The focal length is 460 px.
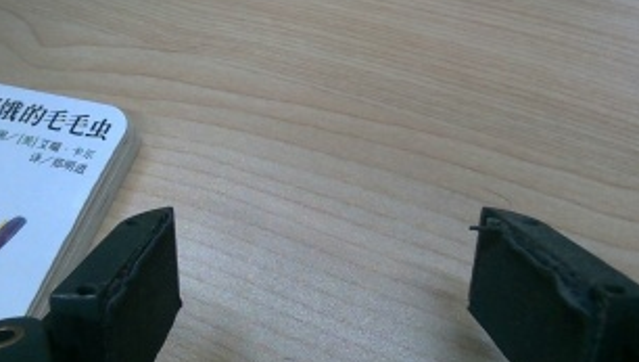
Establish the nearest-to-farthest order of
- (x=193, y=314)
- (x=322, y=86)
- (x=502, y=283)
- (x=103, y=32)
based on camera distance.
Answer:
(x=502, y=283) → (x=193, y=314) → (x=322, y=86) → (x=103, y=32)

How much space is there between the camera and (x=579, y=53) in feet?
0.517

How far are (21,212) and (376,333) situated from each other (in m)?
0.105

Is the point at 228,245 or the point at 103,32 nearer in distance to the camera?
the point at 228,245

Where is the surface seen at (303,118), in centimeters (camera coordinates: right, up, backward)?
(-0.5, 2.0, -15.1)

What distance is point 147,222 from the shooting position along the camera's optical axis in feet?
0.282

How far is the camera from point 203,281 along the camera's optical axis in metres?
0.123

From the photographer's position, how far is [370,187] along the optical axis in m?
0.136

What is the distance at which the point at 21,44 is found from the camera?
18.0 cm

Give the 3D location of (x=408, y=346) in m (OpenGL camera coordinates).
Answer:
(0.022, -0.041, -0.112)

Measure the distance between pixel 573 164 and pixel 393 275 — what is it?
6.2 centimetres

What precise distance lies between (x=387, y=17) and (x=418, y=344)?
0.383 ft

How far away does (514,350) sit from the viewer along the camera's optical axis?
3.16 inches

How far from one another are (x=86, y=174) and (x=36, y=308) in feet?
0.132

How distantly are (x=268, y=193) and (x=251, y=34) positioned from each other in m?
0.070

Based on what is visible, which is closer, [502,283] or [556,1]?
[502,283]

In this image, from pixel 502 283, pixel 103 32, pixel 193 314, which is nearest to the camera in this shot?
pixel 502 283

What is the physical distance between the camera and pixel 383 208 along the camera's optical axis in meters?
0.132

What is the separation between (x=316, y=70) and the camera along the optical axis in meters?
0.161

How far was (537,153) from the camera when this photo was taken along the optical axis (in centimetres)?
13.8

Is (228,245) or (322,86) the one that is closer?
(228,245)

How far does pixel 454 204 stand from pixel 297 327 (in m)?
0.056

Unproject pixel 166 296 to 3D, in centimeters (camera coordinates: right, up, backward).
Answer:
(-3.0, -2.2, -8.6)
